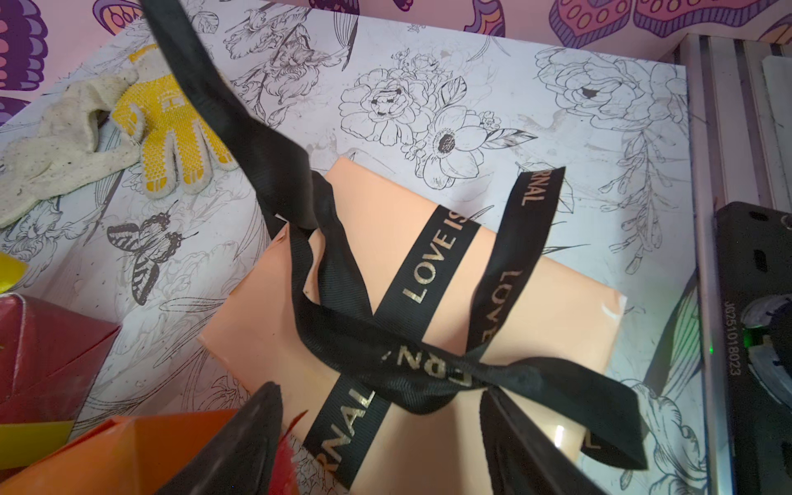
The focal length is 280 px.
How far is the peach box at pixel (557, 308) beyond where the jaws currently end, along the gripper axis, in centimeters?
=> 3.4
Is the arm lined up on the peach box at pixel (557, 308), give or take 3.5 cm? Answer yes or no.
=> No
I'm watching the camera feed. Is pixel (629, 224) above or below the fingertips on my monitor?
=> Above
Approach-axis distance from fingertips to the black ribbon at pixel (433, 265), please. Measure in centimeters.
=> 6.0
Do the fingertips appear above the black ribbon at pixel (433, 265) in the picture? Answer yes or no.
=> No
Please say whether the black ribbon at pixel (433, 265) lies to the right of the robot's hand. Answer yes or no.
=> Yes
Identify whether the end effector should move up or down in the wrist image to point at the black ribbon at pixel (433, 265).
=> up
